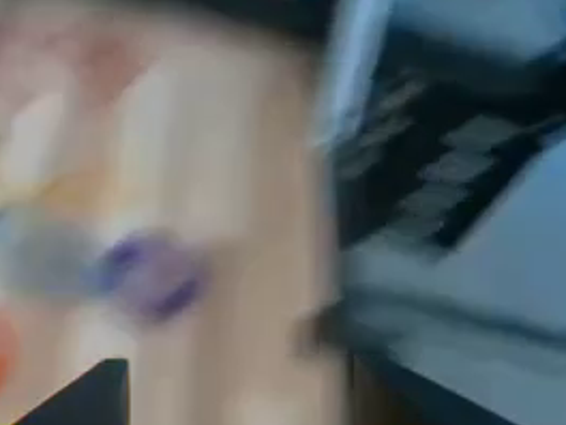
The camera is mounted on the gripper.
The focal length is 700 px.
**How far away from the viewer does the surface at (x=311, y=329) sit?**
Roughly 40.0 cm.

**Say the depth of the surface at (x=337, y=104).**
Roughly 53.2 cm.

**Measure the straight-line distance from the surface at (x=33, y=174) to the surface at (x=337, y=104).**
Roughly 23.4 cm.

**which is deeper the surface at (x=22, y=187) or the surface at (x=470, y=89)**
The surface at (x=470, y=89).

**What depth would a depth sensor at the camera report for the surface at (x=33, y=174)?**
Roughly 40.7 cm.

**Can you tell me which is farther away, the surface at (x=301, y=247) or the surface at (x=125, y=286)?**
The surface at (x=301, y=247).

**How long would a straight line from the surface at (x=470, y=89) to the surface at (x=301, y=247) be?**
Roughly 26.4 cm.

